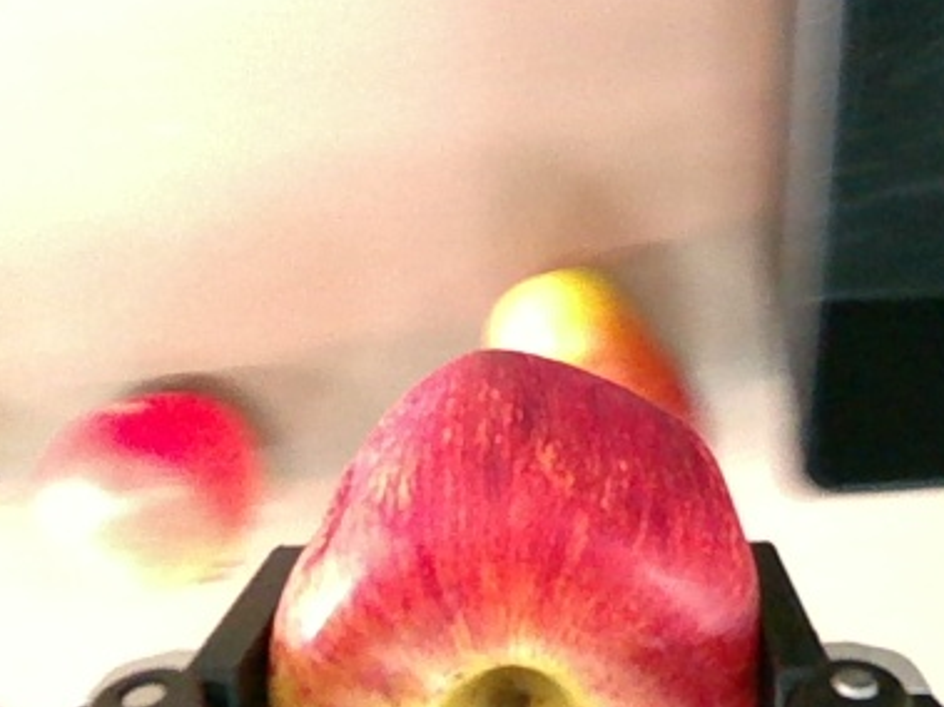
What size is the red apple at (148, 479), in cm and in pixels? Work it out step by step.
Physical span ≈ 7.0 cm
Opposite edges: (148, 392), (148, 576)
Span in the image = 576 - 392 = 184 px
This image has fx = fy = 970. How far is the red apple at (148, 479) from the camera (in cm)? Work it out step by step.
Depth = focal length × physical span / span in the image = 970 × 7.0 / 184 = 36.9 cm
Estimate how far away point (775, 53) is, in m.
0.345
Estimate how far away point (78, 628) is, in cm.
48.1
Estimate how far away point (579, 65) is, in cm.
34.5
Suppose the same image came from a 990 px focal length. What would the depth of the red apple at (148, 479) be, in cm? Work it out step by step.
Depth = focal length × physical span / span in the image = 990 × 7.0 / 184 = 37.7 cm
